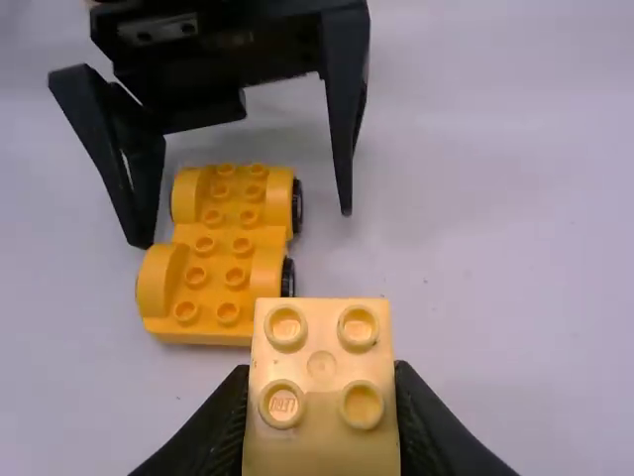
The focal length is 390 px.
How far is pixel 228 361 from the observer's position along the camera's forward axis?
161 mm

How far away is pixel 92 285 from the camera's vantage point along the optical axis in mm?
185

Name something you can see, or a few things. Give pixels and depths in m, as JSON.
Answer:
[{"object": "block", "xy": [322, 436], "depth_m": 0.080}]

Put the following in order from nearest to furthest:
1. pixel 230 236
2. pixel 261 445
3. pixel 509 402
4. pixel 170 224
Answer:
pixel 261 445, pixel 509 402, pixel 230 236, pixel 170 224

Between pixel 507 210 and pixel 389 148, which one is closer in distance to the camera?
pixel 507 210

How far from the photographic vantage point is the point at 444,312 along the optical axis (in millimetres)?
173

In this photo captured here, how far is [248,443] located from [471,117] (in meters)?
0.253

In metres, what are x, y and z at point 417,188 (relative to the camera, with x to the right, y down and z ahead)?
(0.057, -0.031, 0.222)

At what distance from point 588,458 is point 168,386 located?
15.8 centimetres

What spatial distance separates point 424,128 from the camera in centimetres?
25.7

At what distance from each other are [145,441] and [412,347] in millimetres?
110

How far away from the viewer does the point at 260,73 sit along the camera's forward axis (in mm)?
194

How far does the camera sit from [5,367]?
160 millimetres

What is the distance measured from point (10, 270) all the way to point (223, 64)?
14.6 cm

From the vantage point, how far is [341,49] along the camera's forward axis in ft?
0.502

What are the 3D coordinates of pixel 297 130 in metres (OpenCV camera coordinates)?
(-0.014, -0.074, 0.258)

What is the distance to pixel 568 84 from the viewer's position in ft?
0.943

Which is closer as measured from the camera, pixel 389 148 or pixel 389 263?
pixel 389 263
